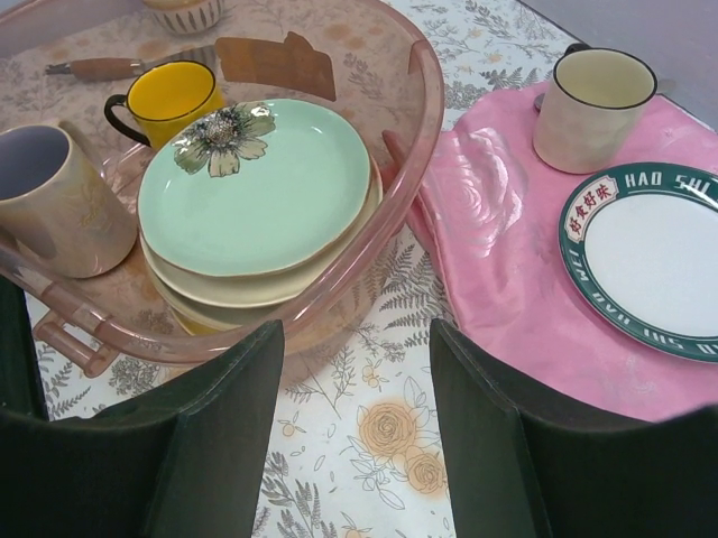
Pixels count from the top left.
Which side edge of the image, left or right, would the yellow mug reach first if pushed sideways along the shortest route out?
left
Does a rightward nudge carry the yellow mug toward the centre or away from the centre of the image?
toward the centre
